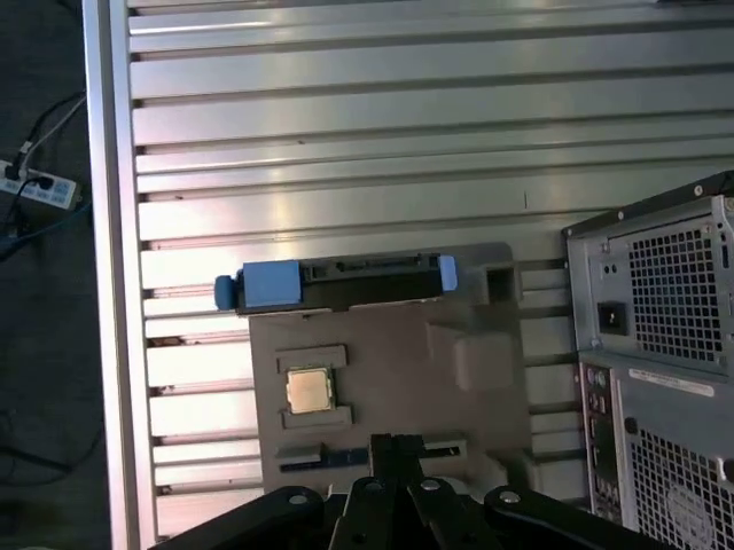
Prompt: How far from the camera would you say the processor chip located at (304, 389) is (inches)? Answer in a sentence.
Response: That's 13.7 in.

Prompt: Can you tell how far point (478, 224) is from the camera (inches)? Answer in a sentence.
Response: It's roughly 14.9 in from the lens.

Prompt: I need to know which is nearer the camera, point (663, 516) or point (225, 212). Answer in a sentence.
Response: It's point (663, 516).

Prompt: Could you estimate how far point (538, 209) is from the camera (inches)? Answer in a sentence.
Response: The camera is 14.9 in from point (538, 209).

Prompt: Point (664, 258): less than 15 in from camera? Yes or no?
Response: Yes.

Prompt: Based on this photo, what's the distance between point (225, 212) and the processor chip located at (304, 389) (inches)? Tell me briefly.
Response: Around 6.2 in, point to point.

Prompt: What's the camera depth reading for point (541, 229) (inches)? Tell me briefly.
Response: 14.9 in, roughly.

